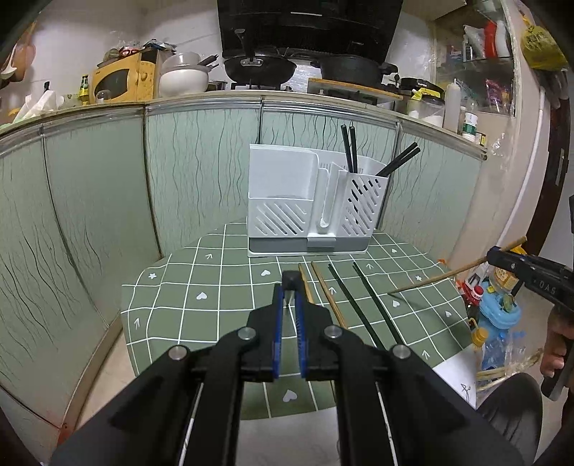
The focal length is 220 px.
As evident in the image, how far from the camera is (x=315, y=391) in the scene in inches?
7.52

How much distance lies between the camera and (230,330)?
0.250m

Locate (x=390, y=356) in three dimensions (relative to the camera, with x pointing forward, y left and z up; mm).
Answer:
(59, -34, -39)

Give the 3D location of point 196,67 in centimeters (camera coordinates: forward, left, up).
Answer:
(54.2, 31.1, 58.0)

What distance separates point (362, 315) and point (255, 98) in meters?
0.653

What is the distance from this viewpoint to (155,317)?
24.2cm

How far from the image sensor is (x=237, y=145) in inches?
26.10

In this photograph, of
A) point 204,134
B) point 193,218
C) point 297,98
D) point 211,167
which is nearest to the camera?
point 297,98

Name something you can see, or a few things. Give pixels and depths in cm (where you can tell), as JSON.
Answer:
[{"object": "wooden chopstick", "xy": [441, 277]}, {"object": "green checked table", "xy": [201, 272], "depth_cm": 33.3}, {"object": "white utensil holder", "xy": [308, 200], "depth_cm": 34.9}]

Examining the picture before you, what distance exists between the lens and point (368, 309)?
300mm

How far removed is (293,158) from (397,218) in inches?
22.59

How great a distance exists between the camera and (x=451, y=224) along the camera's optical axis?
0.740m

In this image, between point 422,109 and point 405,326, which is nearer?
point 405,326

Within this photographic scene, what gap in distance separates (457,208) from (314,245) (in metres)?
0.737

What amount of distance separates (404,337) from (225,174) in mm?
694

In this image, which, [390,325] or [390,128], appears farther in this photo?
[390,128]

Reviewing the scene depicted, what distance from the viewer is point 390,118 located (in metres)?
0.582

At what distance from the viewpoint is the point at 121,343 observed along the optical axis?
570mm
